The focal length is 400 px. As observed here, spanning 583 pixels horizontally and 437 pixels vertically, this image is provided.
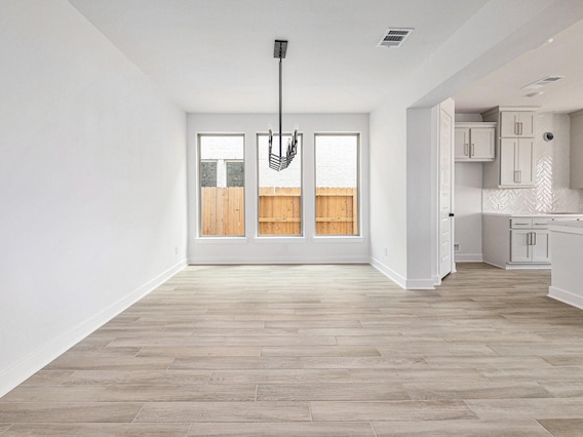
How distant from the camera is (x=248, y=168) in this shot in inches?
276

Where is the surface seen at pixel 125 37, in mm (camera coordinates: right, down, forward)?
(-1506, -1645, 3595)

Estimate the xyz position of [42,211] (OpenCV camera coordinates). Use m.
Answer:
(-1.68, -0.05, 2.67)

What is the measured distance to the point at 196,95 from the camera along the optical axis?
5656 mm

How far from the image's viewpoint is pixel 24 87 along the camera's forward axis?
98.3 inches

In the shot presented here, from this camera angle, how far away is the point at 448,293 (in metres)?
4.78

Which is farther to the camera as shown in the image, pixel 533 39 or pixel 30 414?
pixel 533 39

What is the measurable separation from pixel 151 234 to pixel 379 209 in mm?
3486

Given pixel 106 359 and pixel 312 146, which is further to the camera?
pixel 312 146

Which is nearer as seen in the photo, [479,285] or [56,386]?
[56,386]

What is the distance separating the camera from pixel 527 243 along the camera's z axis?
6319 mm

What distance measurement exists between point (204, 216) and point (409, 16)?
16.1 ft

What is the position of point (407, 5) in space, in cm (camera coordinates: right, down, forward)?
(90, -164, 306)

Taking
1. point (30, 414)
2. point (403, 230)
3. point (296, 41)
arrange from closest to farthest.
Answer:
1. point (30, 414)
2. point (296, 41)
3. point (403, 230)

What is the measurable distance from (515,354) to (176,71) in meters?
4.33

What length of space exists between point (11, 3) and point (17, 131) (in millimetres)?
769

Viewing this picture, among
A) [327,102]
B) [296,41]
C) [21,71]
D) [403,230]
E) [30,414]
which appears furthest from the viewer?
[327,102]

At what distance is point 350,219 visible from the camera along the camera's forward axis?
7214mm

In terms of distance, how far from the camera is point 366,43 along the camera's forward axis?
12.4ft

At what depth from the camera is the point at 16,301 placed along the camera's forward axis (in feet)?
7.96

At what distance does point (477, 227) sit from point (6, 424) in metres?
7.08

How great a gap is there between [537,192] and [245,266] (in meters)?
5.35

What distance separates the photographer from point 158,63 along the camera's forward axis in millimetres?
4285
